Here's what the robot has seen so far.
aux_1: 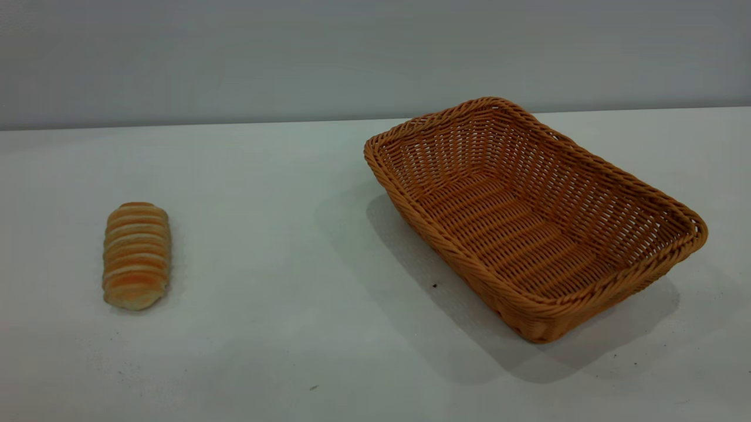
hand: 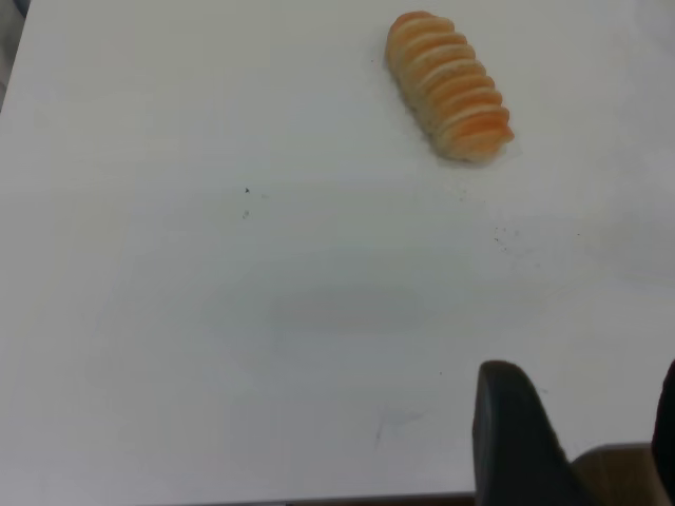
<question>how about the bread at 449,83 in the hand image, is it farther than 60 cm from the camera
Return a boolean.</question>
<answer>False</answer>
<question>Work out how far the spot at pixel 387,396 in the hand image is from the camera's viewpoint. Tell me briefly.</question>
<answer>About 43.2 cm from the camera.</answer>
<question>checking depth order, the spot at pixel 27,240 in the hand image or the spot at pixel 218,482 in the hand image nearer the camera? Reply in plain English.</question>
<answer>Going with the spot at pixel 218,482 in the hand image.</answer>
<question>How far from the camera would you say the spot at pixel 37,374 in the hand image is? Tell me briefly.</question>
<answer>Around 44.7 cm.</answer>
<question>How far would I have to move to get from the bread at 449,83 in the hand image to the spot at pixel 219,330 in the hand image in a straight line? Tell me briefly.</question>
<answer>Best guess: 25.1 cm.</answer>
